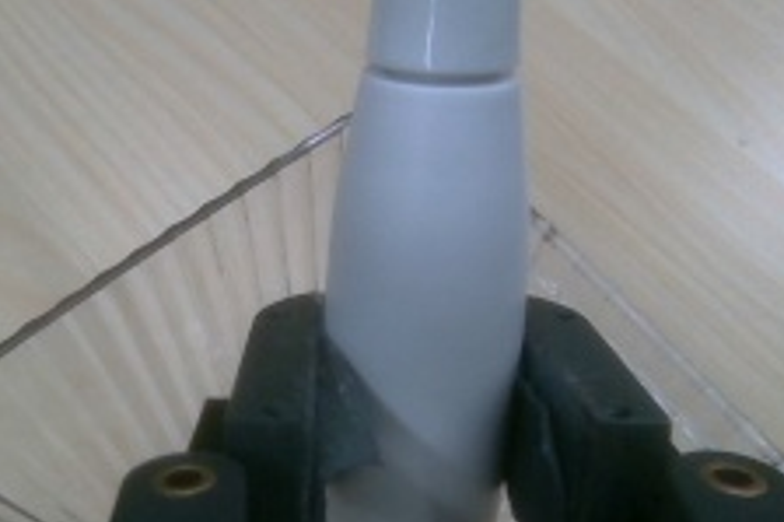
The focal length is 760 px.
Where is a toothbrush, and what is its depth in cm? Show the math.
Pixel: (428, 261)
Endpoints: (327, 303), (523, 305)
Size in pixels = √((523 − 327)² + (305 − 303)²) = 196 px
Actual size ≈ 2.3 cm
Depth = focal length × actual size ÷ size in pixels = 760 × 2.3 ÷ 196 = 8.9 cm
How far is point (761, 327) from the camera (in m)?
0.237
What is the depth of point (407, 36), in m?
0.081
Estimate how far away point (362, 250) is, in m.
0.086
